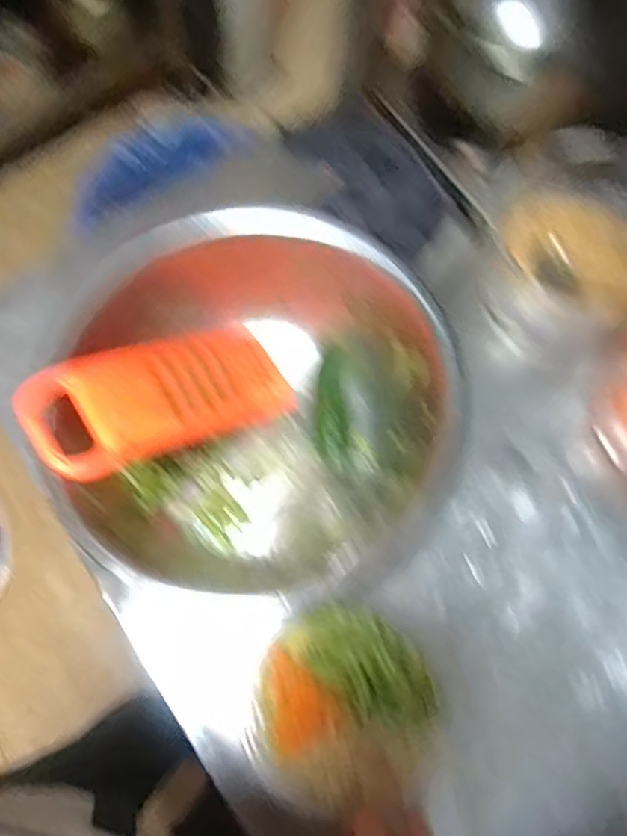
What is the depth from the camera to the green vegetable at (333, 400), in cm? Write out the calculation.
Opposite edges: (329, 344), (335, 471)
True size across the view ≈ 12.0 cm
Size in the image = sqrt((335 - 329)^2 + (471 - 344)^2) = 127 px
Focal length ≈ 600 px
Distance from the camera = focal length * true size / size in the image = 600 * 12.0 / 127 = 56.7 cm
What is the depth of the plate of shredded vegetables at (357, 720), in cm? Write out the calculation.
Opposite edges: (340, 604), (340, 811)
True size across the view ≈ 16.3 cm
Size in the image = 811 - 604 = 207 px
Distance from the camera = focal length * true size / size in the image = 600 * 16.3 / 207 = 47.2 cm
